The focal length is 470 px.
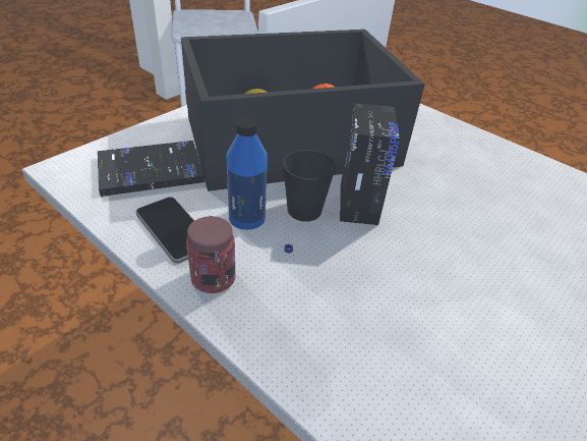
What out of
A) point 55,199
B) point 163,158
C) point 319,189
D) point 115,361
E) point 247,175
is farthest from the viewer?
point 115,361

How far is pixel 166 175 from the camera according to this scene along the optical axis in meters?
0.820

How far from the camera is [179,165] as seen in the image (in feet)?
2.772

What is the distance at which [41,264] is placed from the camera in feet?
5.779

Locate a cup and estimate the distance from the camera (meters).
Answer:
(306, 189), 0.718 meters

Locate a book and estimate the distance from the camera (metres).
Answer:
(148, 168), 0.832 metres

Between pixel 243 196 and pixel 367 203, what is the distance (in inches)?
7.82

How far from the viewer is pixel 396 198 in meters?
0.837

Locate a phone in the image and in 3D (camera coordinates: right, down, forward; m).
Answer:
(168, 226), at (-0.195, 0.009, 0.731)

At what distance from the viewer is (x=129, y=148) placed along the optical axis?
876 millimetres

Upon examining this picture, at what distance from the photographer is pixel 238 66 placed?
0.946 meters

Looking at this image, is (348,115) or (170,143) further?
(170,143)

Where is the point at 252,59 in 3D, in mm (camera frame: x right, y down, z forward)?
(-82, -323, 945)

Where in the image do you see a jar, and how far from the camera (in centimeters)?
[211,254], 59.5 centimeters

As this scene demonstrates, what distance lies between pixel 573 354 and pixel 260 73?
0.737 metres

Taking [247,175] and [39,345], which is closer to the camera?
[247,175]

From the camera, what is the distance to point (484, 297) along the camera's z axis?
673 millimetres

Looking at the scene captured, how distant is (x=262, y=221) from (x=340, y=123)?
0.217 metres

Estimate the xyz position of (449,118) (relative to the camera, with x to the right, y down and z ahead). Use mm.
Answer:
(355, -232, 1073)

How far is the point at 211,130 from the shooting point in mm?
742

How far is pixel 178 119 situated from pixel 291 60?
267mm
